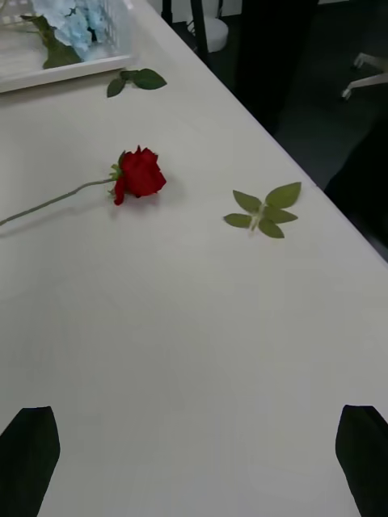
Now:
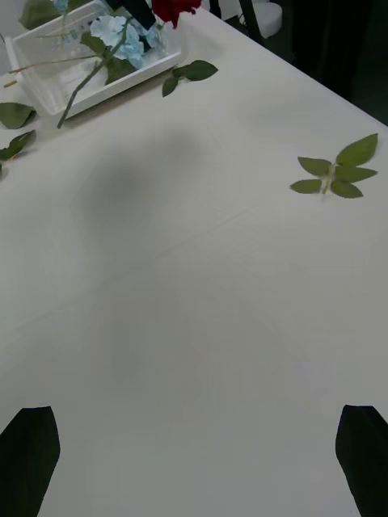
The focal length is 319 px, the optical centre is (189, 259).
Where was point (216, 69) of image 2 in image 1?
[164, 82]
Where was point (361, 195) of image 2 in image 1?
[283, 236]
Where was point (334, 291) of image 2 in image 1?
[252, 324]
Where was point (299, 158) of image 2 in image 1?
[234, 192]
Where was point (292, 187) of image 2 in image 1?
[225, 218]
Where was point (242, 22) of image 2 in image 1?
[191, 29]
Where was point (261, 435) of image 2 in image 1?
[175, 461]
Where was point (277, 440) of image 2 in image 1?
[189, 466]
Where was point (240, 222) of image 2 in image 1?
[173, 246]
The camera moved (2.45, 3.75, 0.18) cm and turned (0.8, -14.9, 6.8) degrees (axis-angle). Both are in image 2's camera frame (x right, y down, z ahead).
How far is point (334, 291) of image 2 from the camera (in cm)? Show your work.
Match in image 1: (252, 324)
Lens distortion: small
Corrected for the turn = (252, 324) rotated by (-0.8, 14.9, -6.8) degrees = (354, 321)
Shift in y = 321 − 291 = 30 px
Pixels from centre = 321 − 259 = 62 px
Depth = (focal length × move down − pixels from centre × move ahead) ÷ shift = (319 × 3.75 − 62 × 0.18) ÷ 30 = (1196.25 − 11.16) ÷ 30 = 1185.09 ÷ 30 = 39.5 cm
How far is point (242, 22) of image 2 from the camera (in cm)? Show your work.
Match in image 1: (191, 29)
Lens distortion: too large to triangulate
Depth by eye ≈ 229.6 cm
